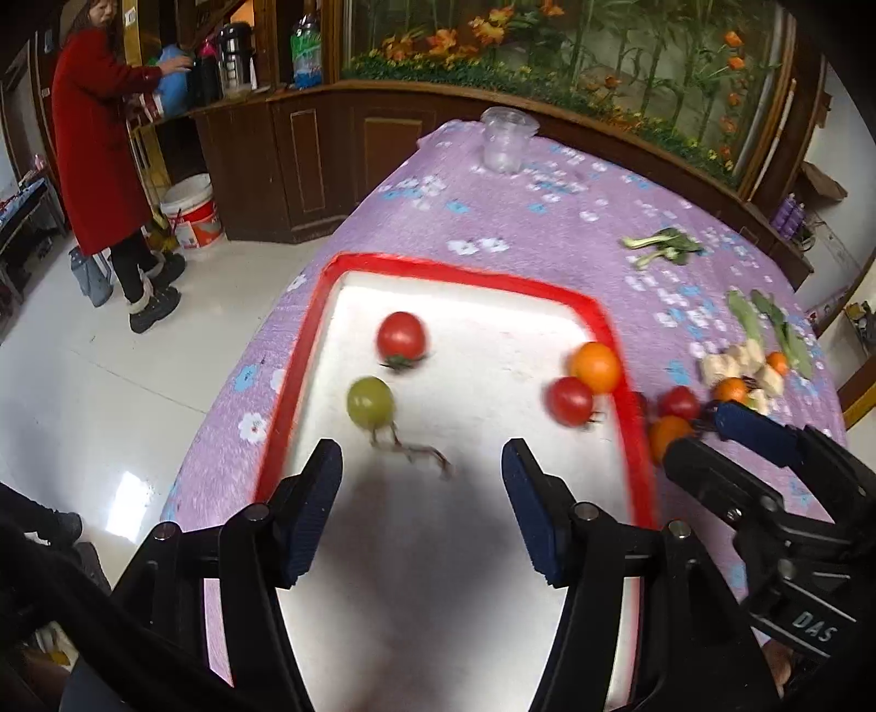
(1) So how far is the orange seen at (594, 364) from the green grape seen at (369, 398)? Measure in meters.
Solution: 0.14 m.
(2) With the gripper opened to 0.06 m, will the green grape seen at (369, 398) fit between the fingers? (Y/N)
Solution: Y.
